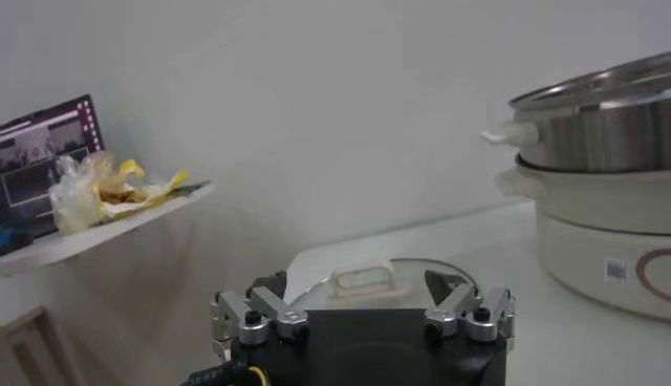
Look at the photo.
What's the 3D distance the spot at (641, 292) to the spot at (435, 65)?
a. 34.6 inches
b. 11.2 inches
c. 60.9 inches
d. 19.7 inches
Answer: d.
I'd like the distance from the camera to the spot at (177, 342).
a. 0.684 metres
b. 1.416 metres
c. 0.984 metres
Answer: c.
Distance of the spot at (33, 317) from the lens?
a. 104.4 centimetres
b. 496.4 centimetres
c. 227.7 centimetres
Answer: a.
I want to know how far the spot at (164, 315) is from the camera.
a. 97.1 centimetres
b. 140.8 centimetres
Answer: a.
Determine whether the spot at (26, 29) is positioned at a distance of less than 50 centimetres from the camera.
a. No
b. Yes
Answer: a.
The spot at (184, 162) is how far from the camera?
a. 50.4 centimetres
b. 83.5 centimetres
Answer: b.
